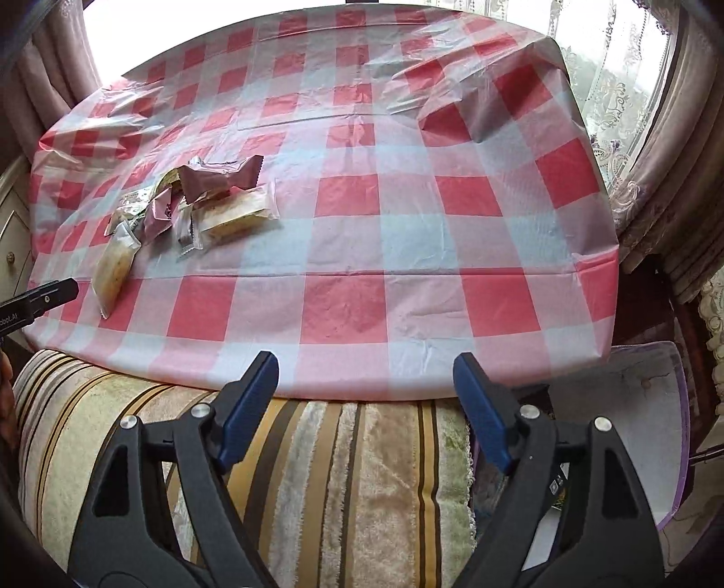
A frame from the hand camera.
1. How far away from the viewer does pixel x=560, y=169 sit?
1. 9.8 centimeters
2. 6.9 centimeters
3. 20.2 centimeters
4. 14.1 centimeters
3.
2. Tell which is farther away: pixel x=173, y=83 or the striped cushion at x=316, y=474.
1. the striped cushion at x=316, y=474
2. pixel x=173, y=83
2.
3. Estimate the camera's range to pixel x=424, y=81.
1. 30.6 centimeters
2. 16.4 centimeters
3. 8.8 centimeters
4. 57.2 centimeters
1.
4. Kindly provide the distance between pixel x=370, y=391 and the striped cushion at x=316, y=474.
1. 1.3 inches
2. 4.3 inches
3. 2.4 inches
3.
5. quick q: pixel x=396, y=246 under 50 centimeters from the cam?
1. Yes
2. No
1.
